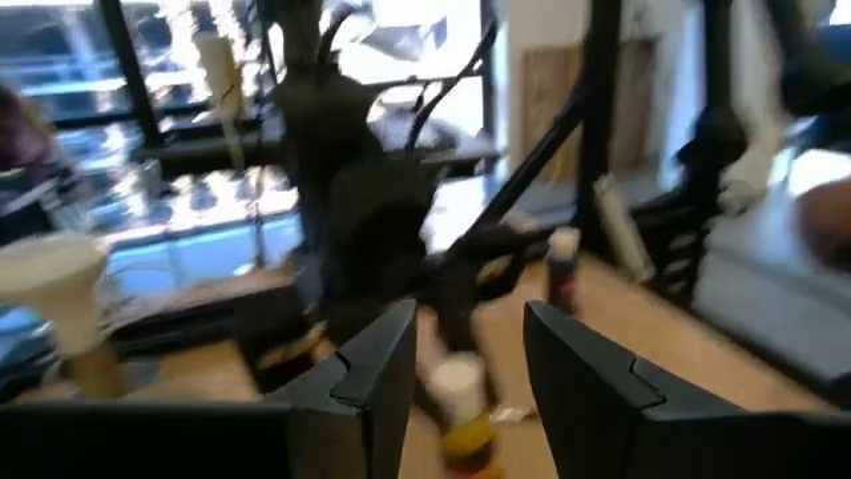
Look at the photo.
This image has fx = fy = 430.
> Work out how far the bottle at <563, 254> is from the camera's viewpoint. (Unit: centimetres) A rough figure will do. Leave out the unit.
48
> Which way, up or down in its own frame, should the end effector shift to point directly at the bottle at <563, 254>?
down
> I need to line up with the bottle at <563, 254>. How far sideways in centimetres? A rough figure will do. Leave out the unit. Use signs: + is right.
14
